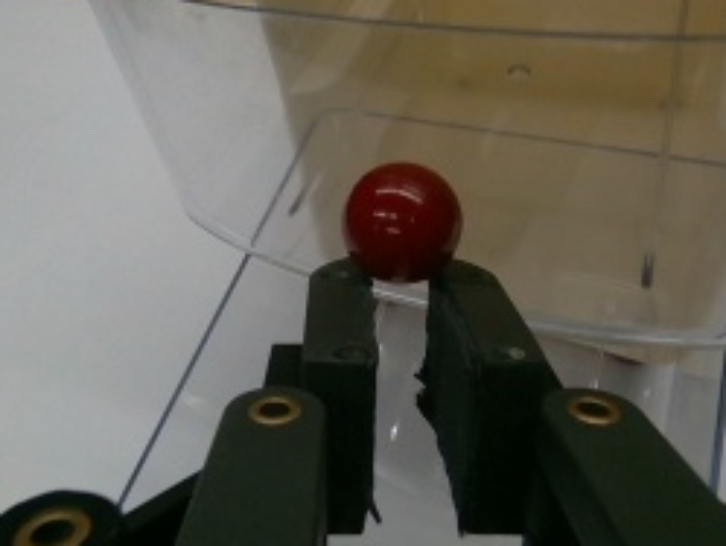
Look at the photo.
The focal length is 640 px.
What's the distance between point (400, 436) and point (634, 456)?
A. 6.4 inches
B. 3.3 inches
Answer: A. 6.4 inches
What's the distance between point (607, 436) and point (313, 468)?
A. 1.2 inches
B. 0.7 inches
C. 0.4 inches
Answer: A. 1.2 inches
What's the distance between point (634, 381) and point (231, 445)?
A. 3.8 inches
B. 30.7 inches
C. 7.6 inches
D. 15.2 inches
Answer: C. 7.6 inches
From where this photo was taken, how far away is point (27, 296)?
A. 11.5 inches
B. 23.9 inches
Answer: A. 11.5 inches
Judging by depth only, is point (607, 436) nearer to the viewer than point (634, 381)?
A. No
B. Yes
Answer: B. Yes
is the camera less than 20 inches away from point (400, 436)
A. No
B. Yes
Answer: B. Yes
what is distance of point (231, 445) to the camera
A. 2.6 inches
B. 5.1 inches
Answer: A. 2.6 inches
